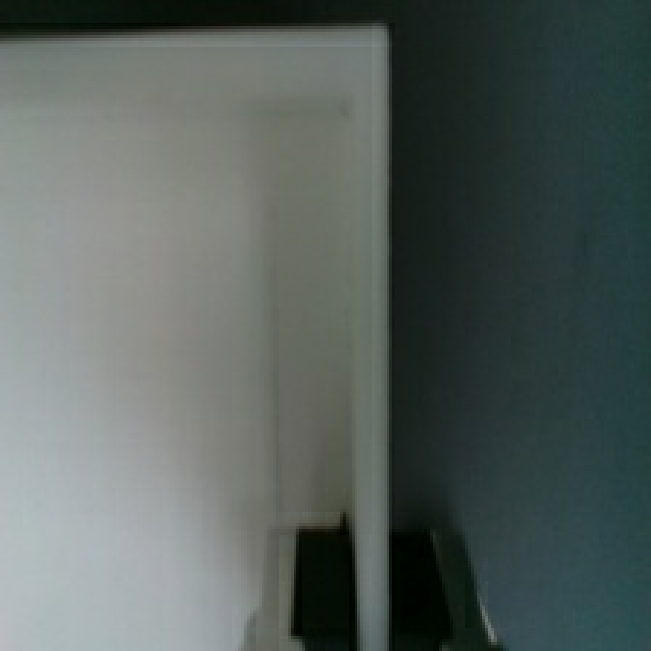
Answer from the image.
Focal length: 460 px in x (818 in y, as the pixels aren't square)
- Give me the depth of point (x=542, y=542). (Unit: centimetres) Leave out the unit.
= 19.5
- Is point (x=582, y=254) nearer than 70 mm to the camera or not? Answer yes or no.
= no
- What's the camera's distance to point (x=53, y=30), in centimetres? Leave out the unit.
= 16.0
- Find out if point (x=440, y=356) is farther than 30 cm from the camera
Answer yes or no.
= no
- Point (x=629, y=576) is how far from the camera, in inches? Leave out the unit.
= 7.8
